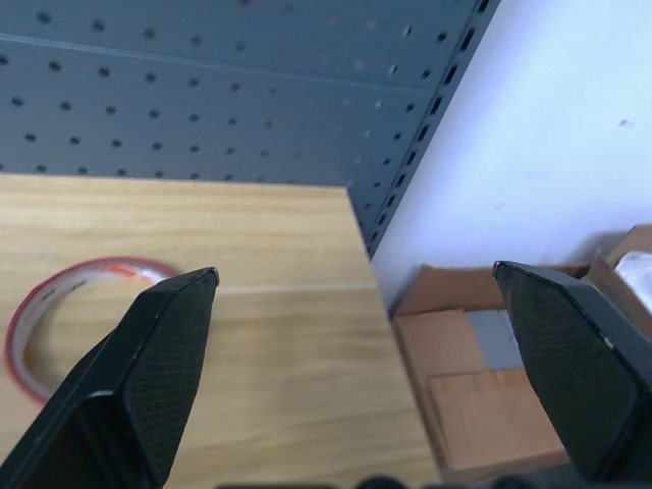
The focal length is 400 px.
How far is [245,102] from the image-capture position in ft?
0.857

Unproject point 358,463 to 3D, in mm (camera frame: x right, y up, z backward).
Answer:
(18, -108, -199)

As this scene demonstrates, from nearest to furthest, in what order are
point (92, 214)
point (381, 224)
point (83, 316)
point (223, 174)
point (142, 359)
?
1. point (142, 359)
2. point (83, 316)
3. point (92, 214)
4. point (223, 174)
5. point (381, 224)

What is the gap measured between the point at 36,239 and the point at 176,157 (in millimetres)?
103

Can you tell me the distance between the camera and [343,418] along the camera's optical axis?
0.211m

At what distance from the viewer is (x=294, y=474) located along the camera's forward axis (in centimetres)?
18.8

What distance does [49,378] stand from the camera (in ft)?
0.639

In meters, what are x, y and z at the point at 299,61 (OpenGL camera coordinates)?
(-0.014, 0.112, -0.243)

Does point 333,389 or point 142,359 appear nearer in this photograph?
point 142,359

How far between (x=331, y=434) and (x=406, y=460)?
42 millimetres

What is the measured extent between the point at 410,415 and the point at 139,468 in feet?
0.605

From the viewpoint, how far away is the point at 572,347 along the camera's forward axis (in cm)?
7.3

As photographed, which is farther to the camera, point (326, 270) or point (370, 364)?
point (326, 270)

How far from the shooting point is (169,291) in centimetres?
7.9

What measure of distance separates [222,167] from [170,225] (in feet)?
0.197

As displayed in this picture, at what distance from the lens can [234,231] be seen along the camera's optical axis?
0.919ft

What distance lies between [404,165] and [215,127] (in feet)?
0.521

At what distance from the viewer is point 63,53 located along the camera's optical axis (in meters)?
0.218

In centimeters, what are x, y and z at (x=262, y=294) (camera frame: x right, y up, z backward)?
(-3.8, -3.1, -25.2)

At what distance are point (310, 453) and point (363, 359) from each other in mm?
62

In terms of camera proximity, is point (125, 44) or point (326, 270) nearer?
point (125, 44)

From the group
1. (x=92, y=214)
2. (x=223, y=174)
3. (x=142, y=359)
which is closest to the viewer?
(x=142, y=359)

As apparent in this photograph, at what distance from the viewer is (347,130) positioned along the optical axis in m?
0.295
